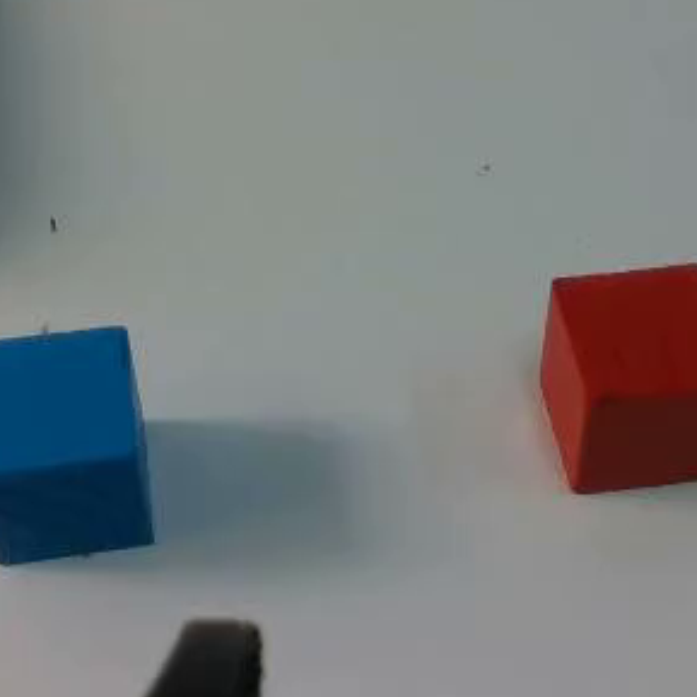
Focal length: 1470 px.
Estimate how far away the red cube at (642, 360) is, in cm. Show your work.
Physical size ≈ 6.7 cm
Edge pixels: (632, 271), (657, 485)
Size in the image = sqrt((657 - 632)^2 + (485 - 271)^2) = 215 px
Depth = focal length * physical size / size in the image = 1470 * 6.7 / 215 = 45.8 cm
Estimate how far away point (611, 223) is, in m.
0.542
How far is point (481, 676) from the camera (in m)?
0.424
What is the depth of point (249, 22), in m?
0.627
